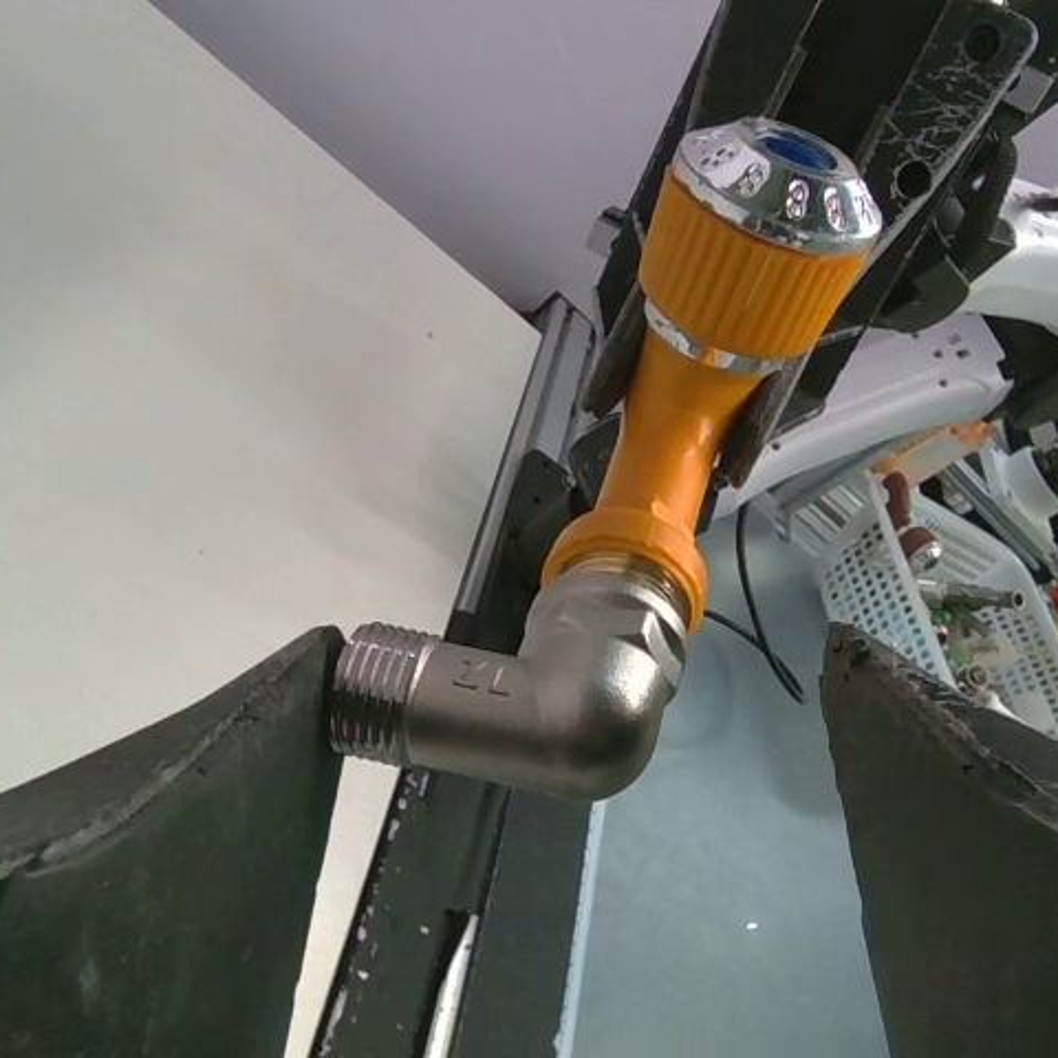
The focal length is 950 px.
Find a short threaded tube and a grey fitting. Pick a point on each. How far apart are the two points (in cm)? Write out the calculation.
Short threaded tube: pixel (380, 662), depth ~ 13.4 cm
Grey fitting: pixel (541, 721), depth ~ 13.1 cm
Offset across the image ~ 2.4 cm
Depth offset = 13.4 - 13.1 = 0.3 cm
Total distance = sqrt(offset across the image**2 + depth offset**2) = sqrt(2.4**2 + 0.3**2) = 2.4 cm
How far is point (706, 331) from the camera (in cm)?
17.0
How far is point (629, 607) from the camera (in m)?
0.148
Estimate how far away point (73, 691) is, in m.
0.394
